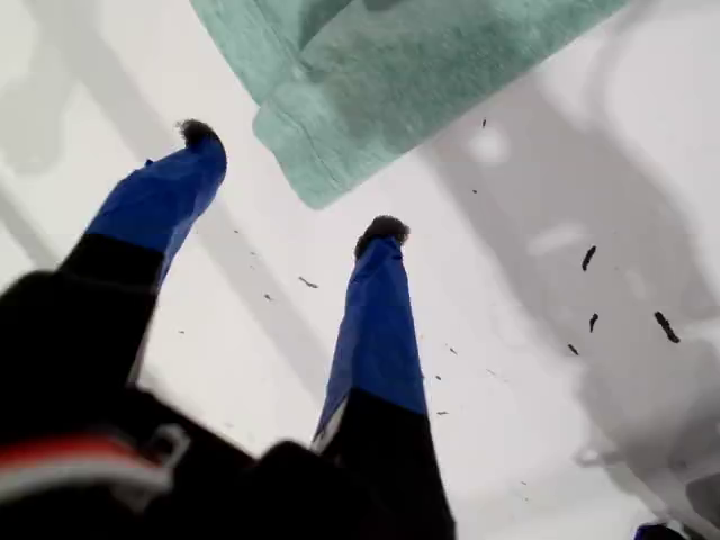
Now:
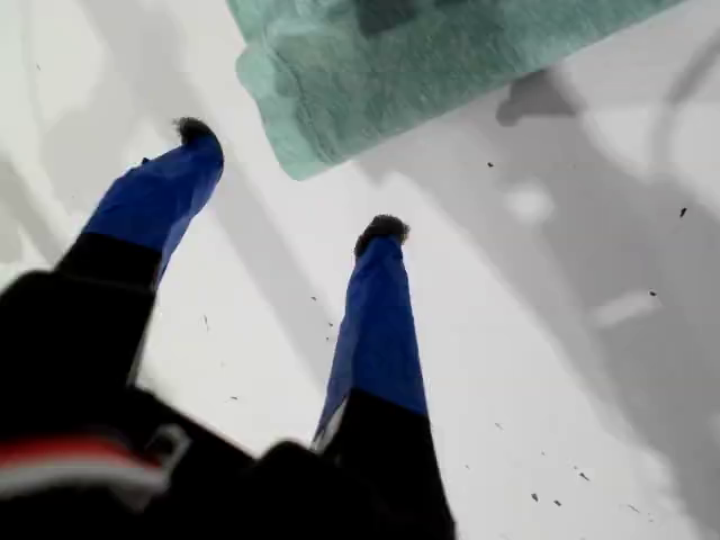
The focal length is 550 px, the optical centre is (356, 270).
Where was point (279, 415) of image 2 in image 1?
[230, 335]
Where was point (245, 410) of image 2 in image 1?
[201, 335]
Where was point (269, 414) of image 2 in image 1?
[221, 335]
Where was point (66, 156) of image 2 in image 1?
[26, 108]
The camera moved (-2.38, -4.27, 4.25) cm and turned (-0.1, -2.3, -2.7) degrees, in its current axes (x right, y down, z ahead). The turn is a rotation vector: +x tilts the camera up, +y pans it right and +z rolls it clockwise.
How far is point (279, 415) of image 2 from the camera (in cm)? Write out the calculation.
In image 1: (230, 335)
Lens distortion: small
Corrected for the turn = (230, 335) rotated by (0.1, 2.3, 2.7) degrees = (250, 328)
Shift in y = 328 - 415 = -87 px
Pixels from centre = 328 - 270 = 58 px
Depth = (focal length * move down - pixels from centre * move ahead) / shift = (550 * (-4.27) - 58 * 4.25) / (-87) = (-2348.5 - 246.5) / (-87) = -2595 / (-87) = 29.8 cm
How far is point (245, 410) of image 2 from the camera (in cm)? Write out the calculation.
In image 1: (201, 335)
Lens distortion: small
Corrected for the turn = (201, 335) rotated by (0.1, 2.3, 2.7) degrees = (222, 327)
Shift in y = 327 - 410 = -83 px
Pixels from centre = 327 - 270 = 57 px
Depth = (focal length * move down - pixels from centre * move ahead) / shift = (550 * (-4.27) - 57 * 4.25) / (-83) = (-2348.5 - 242.25) / (-83) = -2590.75 / (-83) = 31.2 cm
